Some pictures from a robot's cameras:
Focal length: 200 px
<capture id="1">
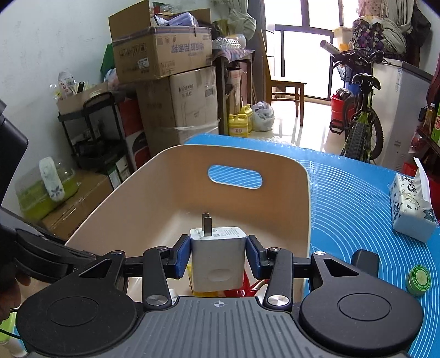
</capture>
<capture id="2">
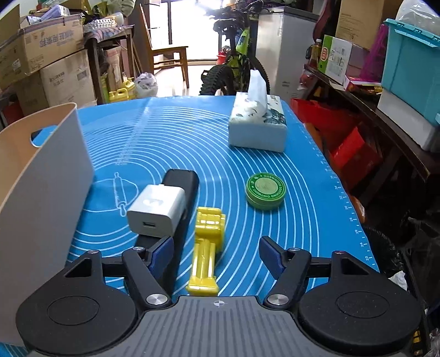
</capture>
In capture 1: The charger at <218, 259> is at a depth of 12.1 cm.
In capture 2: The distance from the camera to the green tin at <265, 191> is 23.8 cm.
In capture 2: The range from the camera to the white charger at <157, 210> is 17.6 cm.
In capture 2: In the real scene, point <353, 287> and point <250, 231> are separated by 16.7 cm, point to point.
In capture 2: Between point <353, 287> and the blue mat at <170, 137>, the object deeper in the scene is the blue mat at <170, 137>.
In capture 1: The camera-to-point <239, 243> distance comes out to 12.1 cm.
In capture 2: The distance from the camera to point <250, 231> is 22.1 cm.
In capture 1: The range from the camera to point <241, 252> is 12.2 cm.
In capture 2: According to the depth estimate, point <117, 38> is 111.9 cm from the camera.
